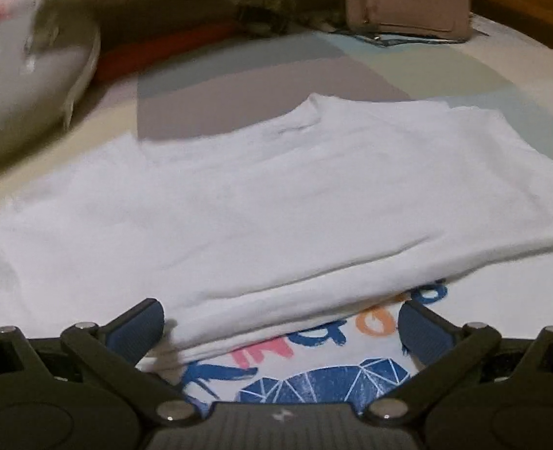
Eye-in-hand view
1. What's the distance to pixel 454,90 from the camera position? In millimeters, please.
About 313 mm
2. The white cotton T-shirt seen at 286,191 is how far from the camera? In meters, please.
About 0.198 m
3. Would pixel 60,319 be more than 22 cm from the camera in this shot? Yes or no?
No
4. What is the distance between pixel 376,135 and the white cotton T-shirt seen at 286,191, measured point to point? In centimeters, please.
About 8.2 cm
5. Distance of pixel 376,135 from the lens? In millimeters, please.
About 233 mm
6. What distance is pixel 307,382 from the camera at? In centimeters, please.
About 12.8 cm
